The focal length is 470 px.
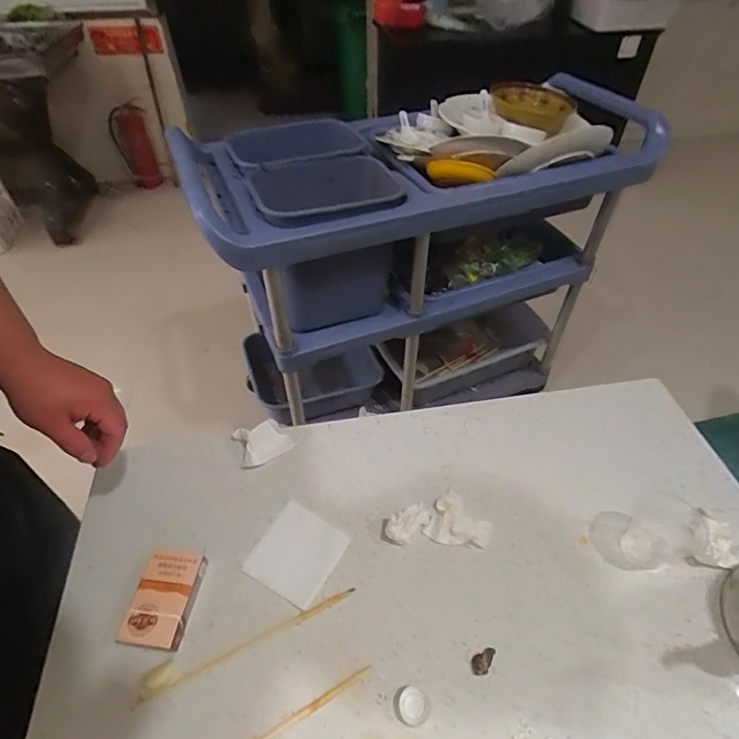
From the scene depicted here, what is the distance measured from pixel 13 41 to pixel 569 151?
1.881 metres

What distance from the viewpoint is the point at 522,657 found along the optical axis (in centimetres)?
46.0

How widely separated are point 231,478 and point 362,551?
0.632 ft

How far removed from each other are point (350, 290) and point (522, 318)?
706mm

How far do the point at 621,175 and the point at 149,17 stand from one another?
5.934ft

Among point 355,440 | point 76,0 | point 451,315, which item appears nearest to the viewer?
point 355,440

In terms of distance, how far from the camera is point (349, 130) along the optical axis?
3.286ft

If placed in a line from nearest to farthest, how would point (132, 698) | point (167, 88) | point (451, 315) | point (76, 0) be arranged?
point (132, 698)
point (451, 315)
point (76, 0)
point (167, 88)

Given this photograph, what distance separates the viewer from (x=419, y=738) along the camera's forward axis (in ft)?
1.365

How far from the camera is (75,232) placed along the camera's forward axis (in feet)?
6.742

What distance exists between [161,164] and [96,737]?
2.261 meters

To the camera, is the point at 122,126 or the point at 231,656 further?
the point at 122,126

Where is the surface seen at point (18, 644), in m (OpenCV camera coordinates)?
(-0.322, 0.253, 0.428)

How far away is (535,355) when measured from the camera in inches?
58.05

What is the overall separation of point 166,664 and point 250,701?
9.1cm

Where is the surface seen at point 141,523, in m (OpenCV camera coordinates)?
(-0.273, 0.185, 0.559)

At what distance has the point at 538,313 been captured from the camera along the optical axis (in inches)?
55.87

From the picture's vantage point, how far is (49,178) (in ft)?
6.450

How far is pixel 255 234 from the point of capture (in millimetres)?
817

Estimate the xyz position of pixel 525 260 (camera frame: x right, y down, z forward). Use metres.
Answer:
(0.391, -0.273, 1.169)

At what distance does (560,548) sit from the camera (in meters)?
0.533

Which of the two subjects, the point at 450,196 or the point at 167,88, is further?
the point at 167,88

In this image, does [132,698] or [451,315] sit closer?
[132,698]
